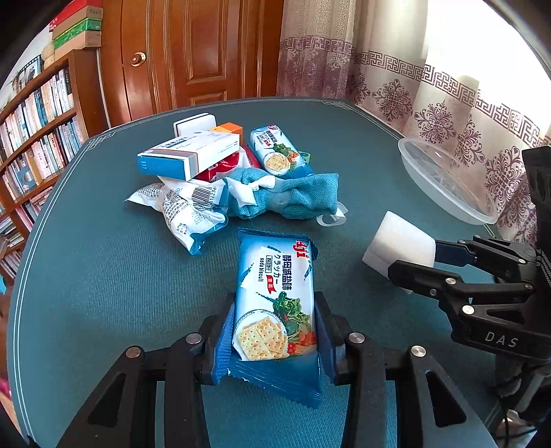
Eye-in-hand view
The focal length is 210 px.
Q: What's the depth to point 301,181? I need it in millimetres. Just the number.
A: 175
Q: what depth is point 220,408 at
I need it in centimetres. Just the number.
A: 10.0
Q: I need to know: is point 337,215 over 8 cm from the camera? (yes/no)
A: Yes
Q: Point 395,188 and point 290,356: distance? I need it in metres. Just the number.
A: 0.263
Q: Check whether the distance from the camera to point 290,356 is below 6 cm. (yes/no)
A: No
